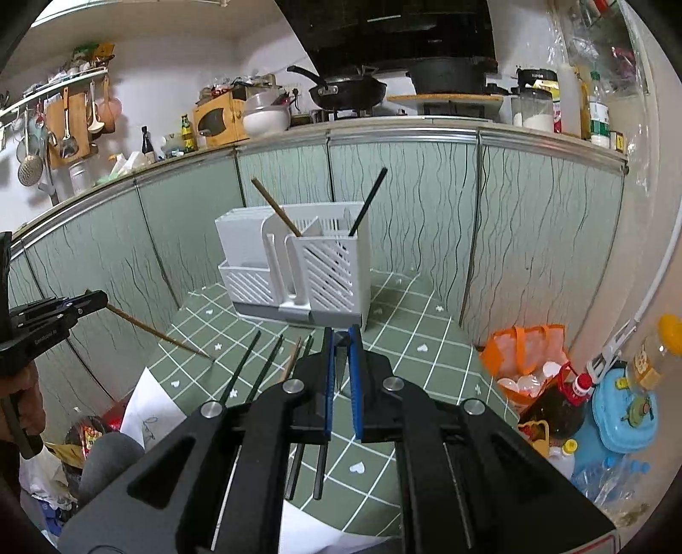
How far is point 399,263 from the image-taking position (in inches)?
31.98

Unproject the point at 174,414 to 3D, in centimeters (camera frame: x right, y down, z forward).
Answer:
(-22.8, 19.6, 26.9)

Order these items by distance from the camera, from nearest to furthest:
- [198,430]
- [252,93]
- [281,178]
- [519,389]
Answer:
1. [198,430]
2. [519,389]
3. [281,178]
4. [252,93]

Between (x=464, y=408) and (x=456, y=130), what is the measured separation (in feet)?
2.17

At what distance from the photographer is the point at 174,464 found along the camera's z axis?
4.5 centimetres

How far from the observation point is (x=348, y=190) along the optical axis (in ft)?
2.56

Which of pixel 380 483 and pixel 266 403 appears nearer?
pixel 266 403

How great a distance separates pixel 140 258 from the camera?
68.7cm

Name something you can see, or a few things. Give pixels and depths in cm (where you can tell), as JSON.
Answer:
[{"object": "brown wooden chopstick", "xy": [158, 333]}, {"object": "white utensil holder", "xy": [299, 266], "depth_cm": 36.4}, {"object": "orange bag", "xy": [524, 354], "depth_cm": 51.2}, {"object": "blue toy", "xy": [623, 408]}]

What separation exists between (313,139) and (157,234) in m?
0.61

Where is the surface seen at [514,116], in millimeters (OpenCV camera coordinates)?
(512, -453, 533)

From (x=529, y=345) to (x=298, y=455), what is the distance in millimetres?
619

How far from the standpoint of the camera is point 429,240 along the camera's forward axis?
723mm

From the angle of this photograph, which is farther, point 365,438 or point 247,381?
point 247,381

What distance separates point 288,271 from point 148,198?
0.67 meters

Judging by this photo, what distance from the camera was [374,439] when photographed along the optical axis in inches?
2.64

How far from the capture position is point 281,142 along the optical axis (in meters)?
0.81

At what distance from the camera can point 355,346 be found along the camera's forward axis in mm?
103
